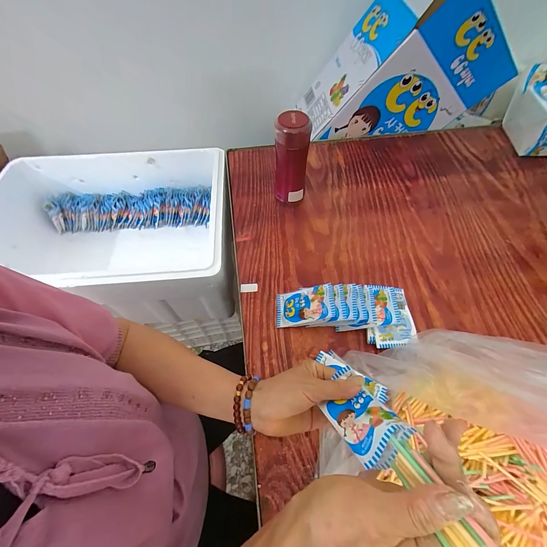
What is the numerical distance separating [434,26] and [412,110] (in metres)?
0.188

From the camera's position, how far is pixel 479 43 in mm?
570

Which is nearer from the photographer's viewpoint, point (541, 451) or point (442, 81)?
point (541, 451)

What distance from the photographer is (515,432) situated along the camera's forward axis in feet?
1.003

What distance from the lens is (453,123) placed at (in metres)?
0.837

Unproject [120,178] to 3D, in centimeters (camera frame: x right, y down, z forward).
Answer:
(-44.3, -27.7, 74.9)

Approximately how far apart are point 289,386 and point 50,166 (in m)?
0.861

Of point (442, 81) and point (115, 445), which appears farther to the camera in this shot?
point (442, 81)

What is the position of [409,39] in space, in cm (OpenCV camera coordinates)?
(29.0, -50.1, 55.3)

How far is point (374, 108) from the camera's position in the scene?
0.691 m

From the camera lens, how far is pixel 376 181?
637 mm

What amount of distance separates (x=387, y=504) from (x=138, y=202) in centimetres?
85.1

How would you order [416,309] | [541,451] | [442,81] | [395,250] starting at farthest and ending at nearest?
[442,81]
[395,250]
[416,309]
[541,451]

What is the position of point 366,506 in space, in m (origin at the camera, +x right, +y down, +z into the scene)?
(0.061, 0.152, 0.169)

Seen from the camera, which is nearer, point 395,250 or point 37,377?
point 37,377

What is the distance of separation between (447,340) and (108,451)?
0.430 metres

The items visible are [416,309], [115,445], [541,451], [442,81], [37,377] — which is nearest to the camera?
[37,377]

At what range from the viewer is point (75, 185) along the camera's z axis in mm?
751

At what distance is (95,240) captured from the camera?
2.723ft

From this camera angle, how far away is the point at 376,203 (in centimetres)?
60.9

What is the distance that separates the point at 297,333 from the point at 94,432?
12.10 inches

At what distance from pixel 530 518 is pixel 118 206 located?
1.005 m

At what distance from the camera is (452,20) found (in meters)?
0.531
